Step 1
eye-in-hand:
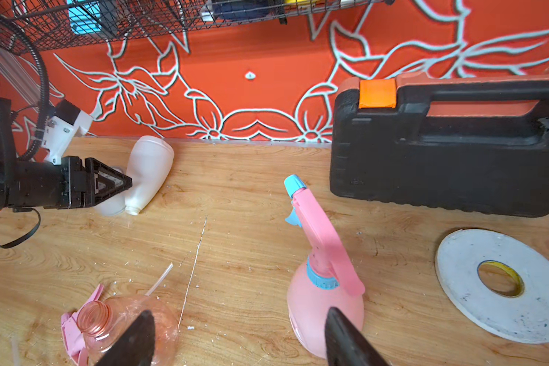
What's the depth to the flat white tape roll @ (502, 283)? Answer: around 0.294 m
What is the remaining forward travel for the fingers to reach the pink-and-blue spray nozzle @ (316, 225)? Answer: around 0.085 m
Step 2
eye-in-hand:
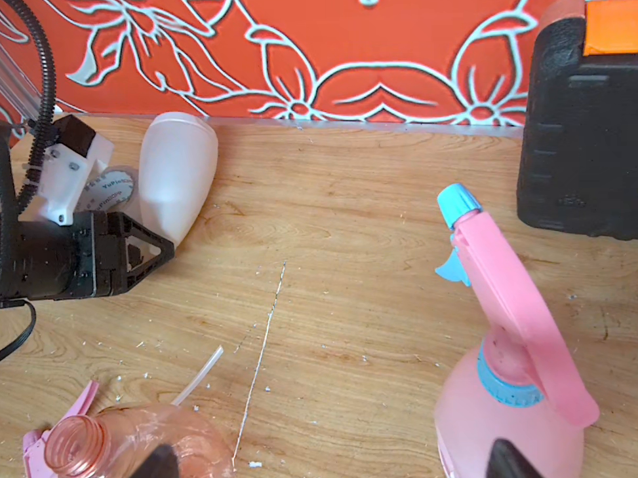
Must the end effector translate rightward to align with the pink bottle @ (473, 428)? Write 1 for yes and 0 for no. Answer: 1
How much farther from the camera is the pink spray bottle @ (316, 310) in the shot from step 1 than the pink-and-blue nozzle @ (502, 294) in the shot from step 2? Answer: 0.067 m
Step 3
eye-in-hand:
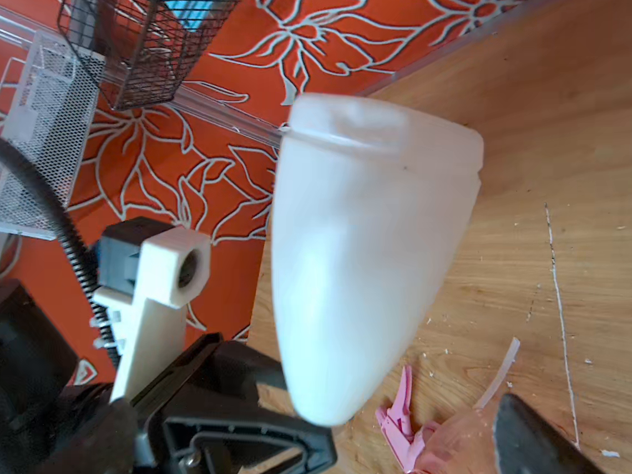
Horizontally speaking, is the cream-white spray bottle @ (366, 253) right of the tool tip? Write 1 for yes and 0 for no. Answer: 1
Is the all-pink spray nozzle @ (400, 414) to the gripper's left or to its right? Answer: right
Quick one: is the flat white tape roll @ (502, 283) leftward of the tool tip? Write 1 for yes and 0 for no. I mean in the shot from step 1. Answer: 0
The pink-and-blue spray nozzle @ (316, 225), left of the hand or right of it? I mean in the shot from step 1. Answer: right
